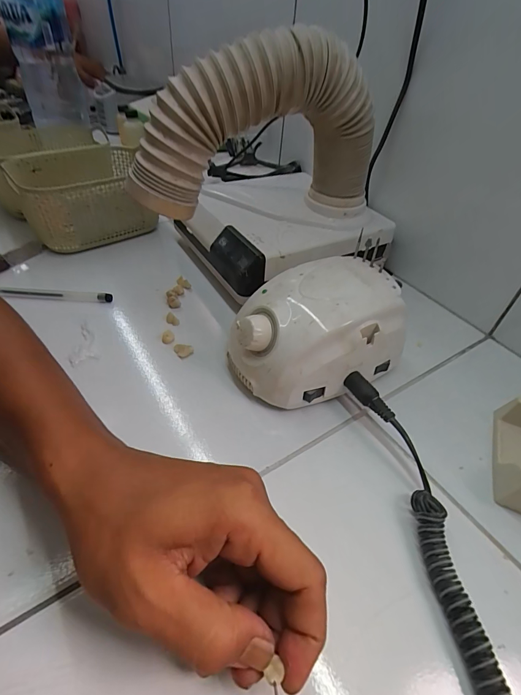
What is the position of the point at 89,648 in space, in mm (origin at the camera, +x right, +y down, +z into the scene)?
(-87, 153, 179)

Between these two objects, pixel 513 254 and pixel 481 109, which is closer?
pixel 481 109

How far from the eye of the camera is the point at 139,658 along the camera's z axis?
17.8 cm

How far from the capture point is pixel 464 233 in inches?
20.78

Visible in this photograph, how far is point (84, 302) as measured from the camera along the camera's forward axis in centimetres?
37.9

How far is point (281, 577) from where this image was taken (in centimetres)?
15.9

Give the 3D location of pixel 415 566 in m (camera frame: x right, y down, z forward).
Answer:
(0.096, 0.136, 0.218)

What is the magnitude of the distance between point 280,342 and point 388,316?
0.295 feet

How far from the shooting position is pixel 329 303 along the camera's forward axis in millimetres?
273

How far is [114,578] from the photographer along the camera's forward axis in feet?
0.49

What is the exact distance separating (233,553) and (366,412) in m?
0.18

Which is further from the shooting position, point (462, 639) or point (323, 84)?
point (323, 84)

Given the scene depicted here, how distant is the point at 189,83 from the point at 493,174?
419 millimetres

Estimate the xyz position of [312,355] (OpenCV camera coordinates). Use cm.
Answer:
(3.9, 0.6, 26.1)

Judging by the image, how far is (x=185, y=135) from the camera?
287mm

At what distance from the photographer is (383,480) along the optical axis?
256 mm

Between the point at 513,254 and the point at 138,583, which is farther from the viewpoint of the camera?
the point at 513,254

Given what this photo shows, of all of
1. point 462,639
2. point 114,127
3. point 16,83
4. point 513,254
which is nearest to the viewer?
point 462,639

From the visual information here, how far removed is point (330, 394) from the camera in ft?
0.96

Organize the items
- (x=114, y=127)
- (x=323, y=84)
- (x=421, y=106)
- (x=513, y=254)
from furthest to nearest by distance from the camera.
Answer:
1. (x=114, y=127)
2. (x=513, y=254)
3. (x=421, y=106)
4. (x=323, y=84)

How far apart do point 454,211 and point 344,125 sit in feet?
0.89

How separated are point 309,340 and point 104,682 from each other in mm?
221

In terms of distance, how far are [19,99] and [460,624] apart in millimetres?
1423
